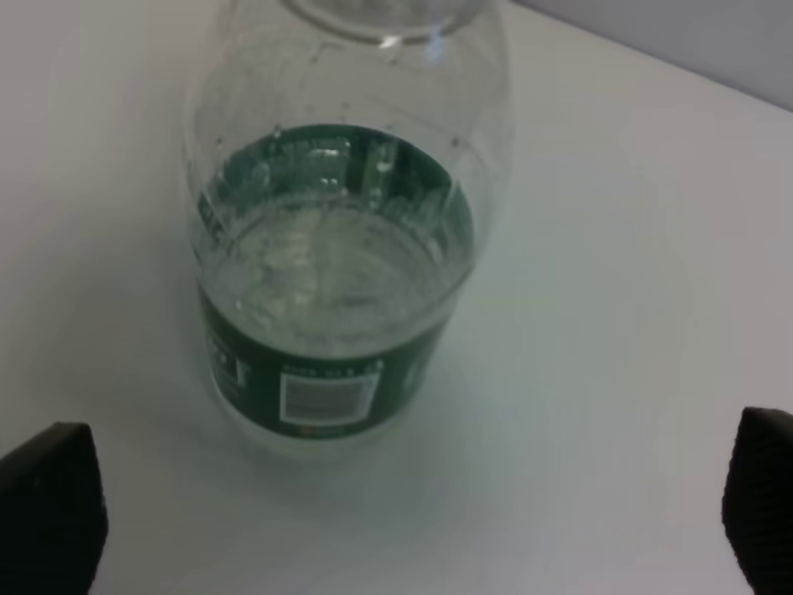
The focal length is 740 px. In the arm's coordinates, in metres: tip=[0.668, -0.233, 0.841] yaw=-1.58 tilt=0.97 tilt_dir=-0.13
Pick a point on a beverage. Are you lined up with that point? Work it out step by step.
Beverage: pixel (328, 279)
Spot straight below the gripper: below the picture
Gap right in the picture ≈ -0.013 m
Gap up in the picture ≈ 0.078 m
Picture right, in the arm's axes = (cos(yaw), sin(yaw)) = (cos(-1.58), sin(-1.58)) = (-0.009, -1.000)
Picture up, in the arm's axes = (-sin(yaw), cos(yaw)) = (1.000, -0.009)
Move = gap right × picture right + gap up × picture up = -0.013 × (-0.009, -1.000) + 0.078 × (1.000, -0.009) = (0.078, 0.012) m
Goal = tip + move = (0.668, -0.233) + (0.078, 0.012) = (0.746, -0.221) m
Distance to move = √(0.078² + 0.012²) = 0.079 m
Lined up (within 0.02 m)? 0.079 ≥ 0.02, so no
